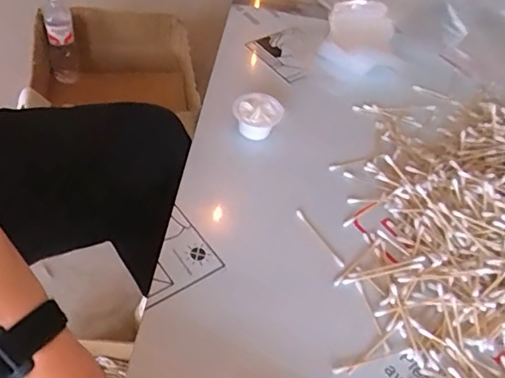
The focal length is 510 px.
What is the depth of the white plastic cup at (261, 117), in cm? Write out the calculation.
Edge pixels: (232, 111), (284, 111)
True size ≈ 5.8 cm
Size in the image = 284 - 232 = 52 px
Depth = focal length * true size / size in the image = 510 * 5.8 / 52 = 56.9 cm
